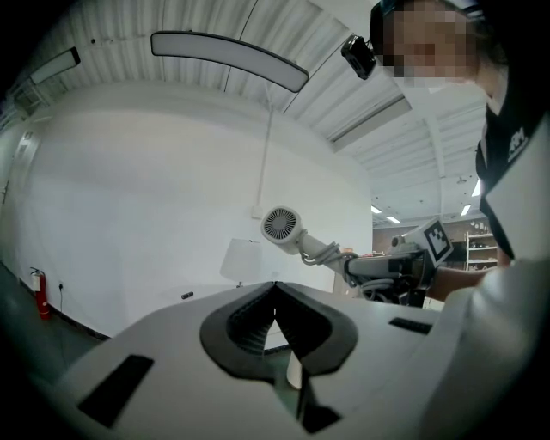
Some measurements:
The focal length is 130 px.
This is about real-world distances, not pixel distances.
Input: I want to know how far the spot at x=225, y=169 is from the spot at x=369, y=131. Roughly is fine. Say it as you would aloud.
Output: One hundred seventy centimetres.
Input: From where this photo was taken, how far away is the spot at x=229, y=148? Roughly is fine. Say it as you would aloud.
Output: One hundred four centimetres.
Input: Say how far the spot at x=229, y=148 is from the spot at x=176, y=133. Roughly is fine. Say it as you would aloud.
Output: Fifty centimetres.
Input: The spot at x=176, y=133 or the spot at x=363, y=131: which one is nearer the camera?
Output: The spot at x=176, y=133.
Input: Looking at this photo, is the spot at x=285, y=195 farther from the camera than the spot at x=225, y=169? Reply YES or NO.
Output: YES.
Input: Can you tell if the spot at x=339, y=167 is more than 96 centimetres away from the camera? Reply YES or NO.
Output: YES.
